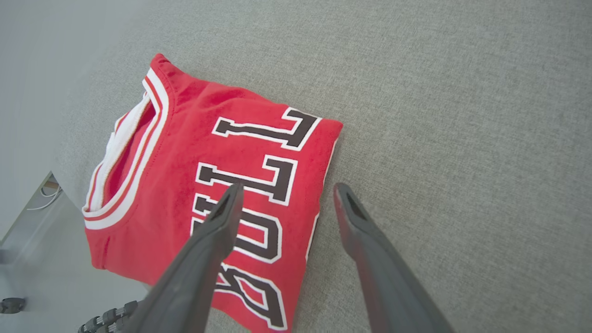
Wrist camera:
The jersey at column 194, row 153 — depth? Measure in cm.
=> 14.8 cm.
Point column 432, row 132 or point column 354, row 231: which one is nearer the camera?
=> Point column 354, row 231.
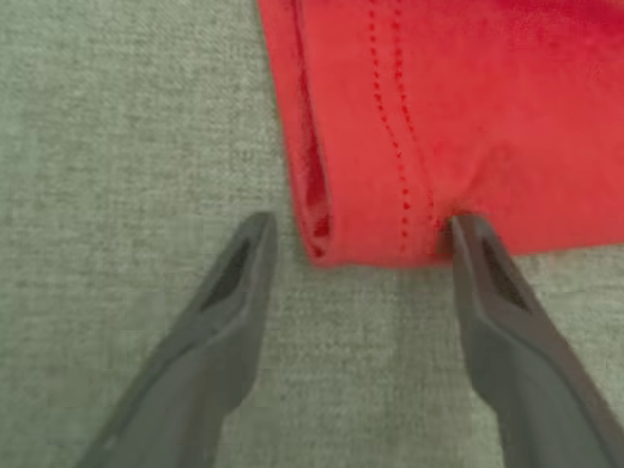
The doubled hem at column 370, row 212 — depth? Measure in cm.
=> 9.6 cm.
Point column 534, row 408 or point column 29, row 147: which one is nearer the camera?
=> Point column 534, row 408.
